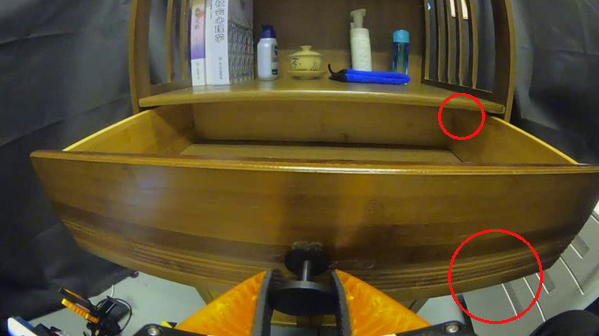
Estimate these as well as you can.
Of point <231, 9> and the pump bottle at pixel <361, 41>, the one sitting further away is the pump bottle at pixel <361, 41>.
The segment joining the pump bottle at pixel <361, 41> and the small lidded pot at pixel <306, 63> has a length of 14 cm.
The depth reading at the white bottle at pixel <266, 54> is 47 cm.
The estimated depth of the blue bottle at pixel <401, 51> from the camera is 48 cm.
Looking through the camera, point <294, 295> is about 12 cm away.
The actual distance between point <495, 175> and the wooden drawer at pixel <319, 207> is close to 12 cm.
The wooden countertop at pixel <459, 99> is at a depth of 29 cm.
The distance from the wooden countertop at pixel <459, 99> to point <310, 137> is 26 cm.
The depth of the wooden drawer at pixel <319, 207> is 15 cm.
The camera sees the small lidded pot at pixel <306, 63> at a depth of 48 cm.
